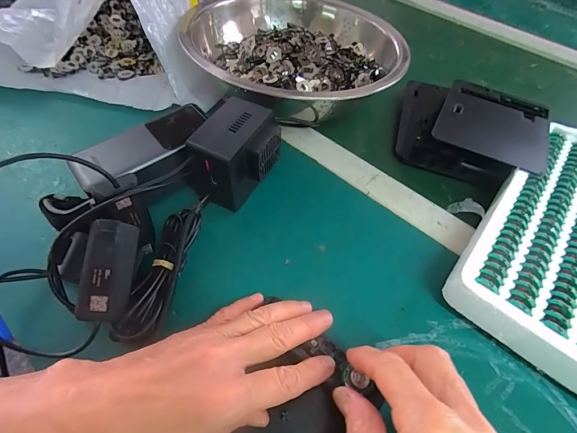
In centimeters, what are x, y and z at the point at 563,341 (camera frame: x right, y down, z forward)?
(18.6, 8.5, 22.2)

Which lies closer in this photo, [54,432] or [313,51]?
[54,432]

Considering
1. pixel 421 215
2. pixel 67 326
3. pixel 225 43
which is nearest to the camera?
pixel 67 326

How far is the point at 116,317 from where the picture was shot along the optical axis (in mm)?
229

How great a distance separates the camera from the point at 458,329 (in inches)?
10.14

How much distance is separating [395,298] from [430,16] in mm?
611

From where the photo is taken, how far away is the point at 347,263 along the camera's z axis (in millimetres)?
291

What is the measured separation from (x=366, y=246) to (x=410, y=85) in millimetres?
252

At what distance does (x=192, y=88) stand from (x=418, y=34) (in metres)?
0.43

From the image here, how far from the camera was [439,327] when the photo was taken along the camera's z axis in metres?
0.26

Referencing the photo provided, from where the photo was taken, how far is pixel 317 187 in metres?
0.34

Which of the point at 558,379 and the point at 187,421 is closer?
the point at 187,421

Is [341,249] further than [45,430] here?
Yes

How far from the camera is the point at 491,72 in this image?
0.50 m

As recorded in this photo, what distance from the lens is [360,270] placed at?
288mm

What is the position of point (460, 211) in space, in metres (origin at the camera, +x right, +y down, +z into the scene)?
(0.170, -0.005, 0.323)

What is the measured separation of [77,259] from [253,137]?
6.62 inches

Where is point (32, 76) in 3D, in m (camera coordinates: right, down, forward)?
(-0.343, -0.188, 0.438)

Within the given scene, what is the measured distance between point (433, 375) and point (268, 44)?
0.36m

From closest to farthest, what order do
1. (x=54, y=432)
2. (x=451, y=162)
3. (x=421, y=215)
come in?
(x=54, y=432)
(x=421, y=215)
(x=451, y=162)

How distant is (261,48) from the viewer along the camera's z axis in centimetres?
36.8

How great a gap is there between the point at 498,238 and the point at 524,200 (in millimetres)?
63

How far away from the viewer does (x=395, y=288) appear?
27.8 cm
